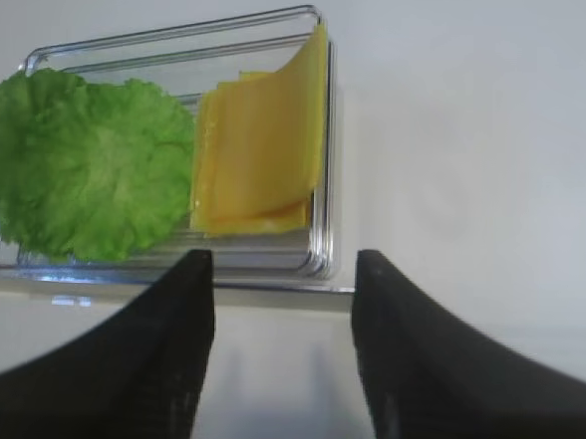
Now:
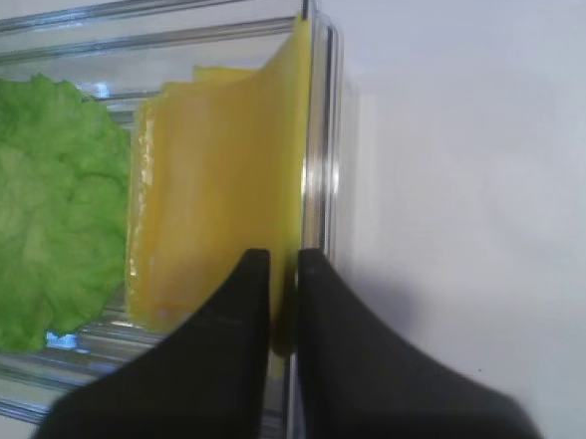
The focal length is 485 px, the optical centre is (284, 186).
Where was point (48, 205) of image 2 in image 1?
[132, 164]
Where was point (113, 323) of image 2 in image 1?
[176, 242]
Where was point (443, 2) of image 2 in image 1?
[400, 35]
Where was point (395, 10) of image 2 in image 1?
[370, 41]
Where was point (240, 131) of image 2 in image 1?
[276, 101]
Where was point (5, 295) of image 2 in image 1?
[99, 224]
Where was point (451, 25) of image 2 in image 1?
[406, 48]
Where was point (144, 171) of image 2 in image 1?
[205, 135]
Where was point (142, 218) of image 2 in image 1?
[204, 164]
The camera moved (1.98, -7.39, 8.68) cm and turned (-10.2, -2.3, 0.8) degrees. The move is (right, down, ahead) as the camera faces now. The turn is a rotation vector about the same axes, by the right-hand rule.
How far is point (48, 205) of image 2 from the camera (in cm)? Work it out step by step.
In image 1: (132, 164)
Lens distortion: small
With the camera's turn undone = (132, 164) rotated by (10.2, 2.3, -0.8) degrees = (149, 79)
Shift in y = 79 - 205 = -126 px
Pixels from centre = 79 - 186 = -107 px
Depth = (focal length * move down - pixels from centre * move ahead) / shift = (485 * (-7.39) - (-107) * 8.68) / (-126) = (-3584.15 - (-928.76)) / (-126) = -2655.39 / (-126) = 21.1 cm
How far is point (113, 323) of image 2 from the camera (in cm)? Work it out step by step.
In image 1: (176, 242)
Lens distortion: small
With the camera's turn undone = (176, 242) rotated by (10.2, 2.3, -0.8) degrees = (197, 157)
Shift in y = 157 - 323 = -166 px
Pixels from centre = 157 - 186 = -29 px
Depth = (focal length * move down - pixels from centre * move ahead) / shift = (485 * (-7.39) - (-29) * 8.68) / (-166) = (-3584.15 - (-251.72)) / (-166) = -3332.43 / (-166) = 20.1 cm
